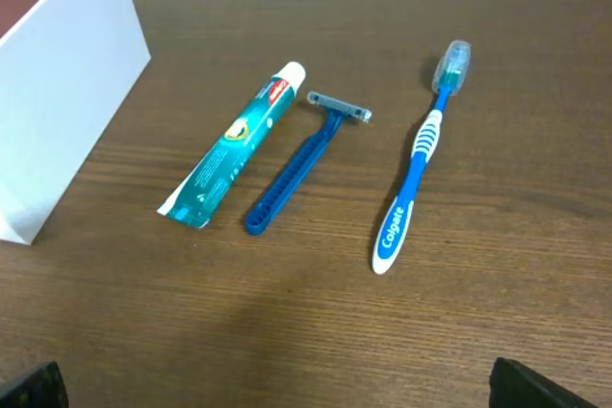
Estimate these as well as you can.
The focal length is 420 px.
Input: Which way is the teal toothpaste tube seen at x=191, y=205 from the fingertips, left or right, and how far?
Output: 4.6 cm left
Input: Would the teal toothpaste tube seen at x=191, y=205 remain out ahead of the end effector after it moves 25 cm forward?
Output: no
